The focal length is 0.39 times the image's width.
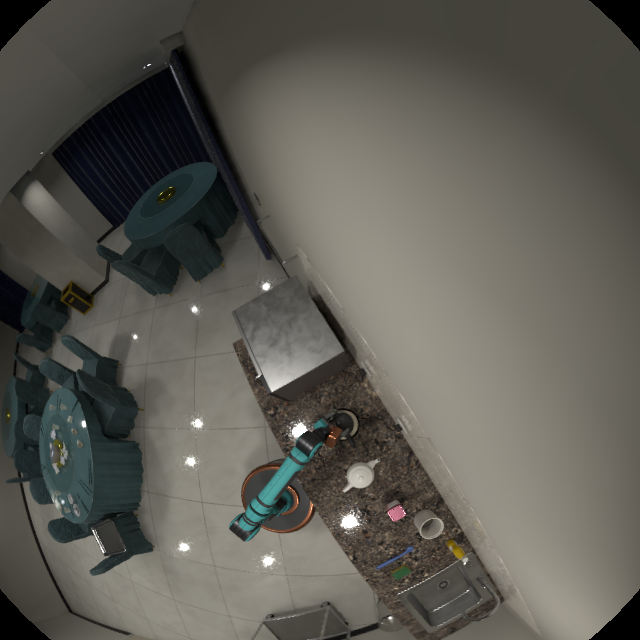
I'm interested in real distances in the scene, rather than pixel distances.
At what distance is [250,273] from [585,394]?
10.076 ft

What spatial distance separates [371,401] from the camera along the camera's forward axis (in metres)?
1.308

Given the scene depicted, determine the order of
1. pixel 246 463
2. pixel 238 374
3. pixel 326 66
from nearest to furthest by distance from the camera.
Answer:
1. pixel 326 66
2. pixel 246 463
3. pixel 238 374

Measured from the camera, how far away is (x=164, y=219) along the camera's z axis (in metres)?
2.574

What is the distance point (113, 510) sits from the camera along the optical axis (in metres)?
1.477

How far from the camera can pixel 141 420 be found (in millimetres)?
2332

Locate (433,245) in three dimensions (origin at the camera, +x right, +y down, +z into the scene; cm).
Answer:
(14.5, -9.5, 29.0)

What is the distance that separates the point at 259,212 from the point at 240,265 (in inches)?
42.89

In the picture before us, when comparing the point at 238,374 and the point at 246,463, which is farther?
the point at 238,374

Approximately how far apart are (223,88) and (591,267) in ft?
4.255

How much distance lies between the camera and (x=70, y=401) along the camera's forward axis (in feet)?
5.642

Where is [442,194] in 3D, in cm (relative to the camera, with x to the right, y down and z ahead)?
(13.0, -13.4, 22.4)

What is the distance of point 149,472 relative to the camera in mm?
2058

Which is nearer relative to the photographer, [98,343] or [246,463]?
[246,463]

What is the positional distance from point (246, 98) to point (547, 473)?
115.6 cm

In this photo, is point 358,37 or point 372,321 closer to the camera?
point 358,37

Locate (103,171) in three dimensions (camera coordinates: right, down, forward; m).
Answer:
(-4.284, -2.939, 3.039)

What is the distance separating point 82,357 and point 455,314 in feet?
12.672

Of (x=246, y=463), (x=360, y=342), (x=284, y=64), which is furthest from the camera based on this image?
(x=246, y=463)

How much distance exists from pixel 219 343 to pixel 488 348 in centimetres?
268.4

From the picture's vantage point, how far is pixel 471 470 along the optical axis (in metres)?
0.505

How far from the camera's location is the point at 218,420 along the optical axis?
225.4 cm

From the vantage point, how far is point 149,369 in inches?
102.15
